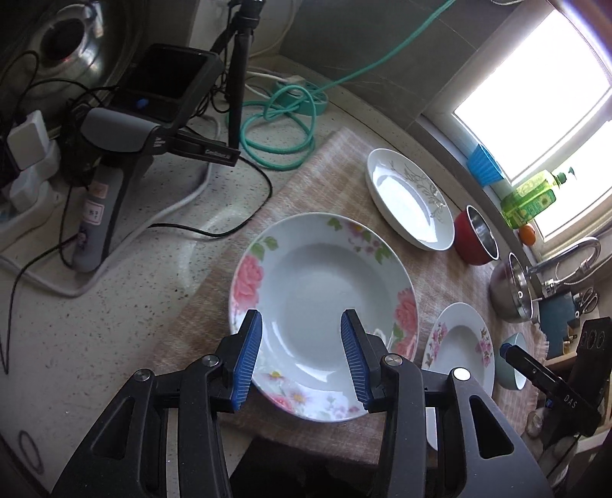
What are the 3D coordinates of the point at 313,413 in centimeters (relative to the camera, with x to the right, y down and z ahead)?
(0.8, 11.5, 14.1)

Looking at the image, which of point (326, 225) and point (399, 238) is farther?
point (399, 238)

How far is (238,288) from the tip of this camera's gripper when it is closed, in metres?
0.053

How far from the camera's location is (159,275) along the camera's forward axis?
0.190 meters

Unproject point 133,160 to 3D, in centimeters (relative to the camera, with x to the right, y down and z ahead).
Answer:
(-14.5, -8.1, 15.2)

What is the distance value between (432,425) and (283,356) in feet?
0.628

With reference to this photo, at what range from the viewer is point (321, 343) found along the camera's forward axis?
198mm

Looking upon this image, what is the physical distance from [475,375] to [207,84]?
48.5 cm

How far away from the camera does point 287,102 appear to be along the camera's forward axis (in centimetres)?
36.5

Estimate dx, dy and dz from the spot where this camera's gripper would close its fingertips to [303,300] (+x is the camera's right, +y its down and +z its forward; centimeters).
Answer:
(0.1, 0.6, 7.6)

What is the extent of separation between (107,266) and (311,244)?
198 mm

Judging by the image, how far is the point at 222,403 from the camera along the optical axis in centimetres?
6.4

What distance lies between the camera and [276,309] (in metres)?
0.187

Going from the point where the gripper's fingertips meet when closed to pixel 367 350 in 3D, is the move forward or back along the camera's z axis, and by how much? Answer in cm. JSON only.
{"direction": "back", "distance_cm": 4.5}

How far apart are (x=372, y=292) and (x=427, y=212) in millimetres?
213

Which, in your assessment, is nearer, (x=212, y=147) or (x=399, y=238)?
(x=212, y=147)

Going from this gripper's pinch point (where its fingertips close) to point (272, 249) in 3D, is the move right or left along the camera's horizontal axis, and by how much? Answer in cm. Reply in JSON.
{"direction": "left", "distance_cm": 2.3}

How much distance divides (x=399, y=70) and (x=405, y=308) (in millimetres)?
464

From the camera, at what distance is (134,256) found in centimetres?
18.5

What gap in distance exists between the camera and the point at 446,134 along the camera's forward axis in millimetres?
486

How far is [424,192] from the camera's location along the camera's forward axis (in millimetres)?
360

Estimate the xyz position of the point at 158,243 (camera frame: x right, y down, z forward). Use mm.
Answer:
(-141, -11, 201)

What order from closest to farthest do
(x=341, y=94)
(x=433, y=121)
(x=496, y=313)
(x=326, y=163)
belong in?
(x=326, y=163)
(x=496, y=313)
(x=341, y=94)
(x=433, y=121)

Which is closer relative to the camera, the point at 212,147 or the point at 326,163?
the point at 212,147

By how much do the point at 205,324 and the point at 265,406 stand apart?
0.081 meters

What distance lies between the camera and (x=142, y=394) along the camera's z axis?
0.054 meters

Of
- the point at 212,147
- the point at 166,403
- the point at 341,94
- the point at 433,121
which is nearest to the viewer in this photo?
the point at 166,403
